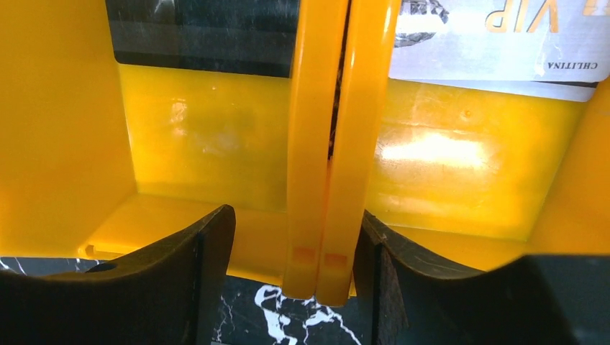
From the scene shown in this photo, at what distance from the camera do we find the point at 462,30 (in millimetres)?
125

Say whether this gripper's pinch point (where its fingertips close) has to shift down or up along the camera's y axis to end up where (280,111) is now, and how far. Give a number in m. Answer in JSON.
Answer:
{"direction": "up", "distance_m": 0.049}

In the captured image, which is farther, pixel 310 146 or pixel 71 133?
pixel 71 133

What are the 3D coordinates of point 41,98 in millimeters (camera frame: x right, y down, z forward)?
(-107, -31, 125)

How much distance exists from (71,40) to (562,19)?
20.2 cm

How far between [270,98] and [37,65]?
0.308ft

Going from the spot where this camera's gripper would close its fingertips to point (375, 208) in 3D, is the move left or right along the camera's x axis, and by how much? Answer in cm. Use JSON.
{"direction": "right", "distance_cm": 4.5}

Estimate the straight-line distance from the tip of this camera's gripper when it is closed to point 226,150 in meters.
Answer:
0.049

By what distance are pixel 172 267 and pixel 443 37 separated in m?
0.130

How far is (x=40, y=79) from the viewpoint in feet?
0.405

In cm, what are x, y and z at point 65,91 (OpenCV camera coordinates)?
(-10.4, -3.6, 13.4)

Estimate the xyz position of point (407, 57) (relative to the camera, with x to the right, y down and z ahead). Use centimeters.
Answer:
(4.3, -5.0, 13.1)

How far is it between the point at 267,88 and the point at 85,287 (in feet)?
0.395

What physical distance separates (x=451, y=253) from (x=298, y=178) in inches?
4.24

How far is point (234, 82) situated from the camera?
152 mm

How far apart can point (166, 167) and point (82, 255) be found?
0.058 m

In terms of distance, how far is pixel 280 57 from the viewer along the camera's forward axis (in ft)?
0.467

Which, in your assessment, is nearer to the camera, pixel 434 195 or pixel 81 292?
pixel 81 292

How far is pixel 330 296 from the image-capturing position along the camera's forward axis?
0.108m

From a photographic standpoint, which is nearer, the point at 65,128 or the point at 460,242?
the point at 65,128

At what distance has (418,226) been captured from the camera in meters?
0.170

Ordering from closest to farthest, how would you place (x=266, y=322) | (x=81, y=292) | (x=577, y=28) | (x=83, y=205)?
(x=81, y=292), (x=577, y=28), (x=83, y=205), (x=266, y=322)

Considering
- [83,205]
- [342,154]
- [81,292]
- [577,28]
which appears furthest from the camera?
[83,205]

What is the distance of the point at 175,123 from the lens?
0.164m

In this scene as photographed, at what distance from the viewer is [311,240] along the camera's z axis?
10.0 cm

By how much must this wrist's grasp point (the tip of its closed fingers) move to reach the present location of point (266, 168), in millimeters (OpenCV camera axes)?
(-13, -21, 18)

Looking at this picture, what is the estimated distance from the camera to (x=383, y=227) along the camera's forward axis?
4.30 inches
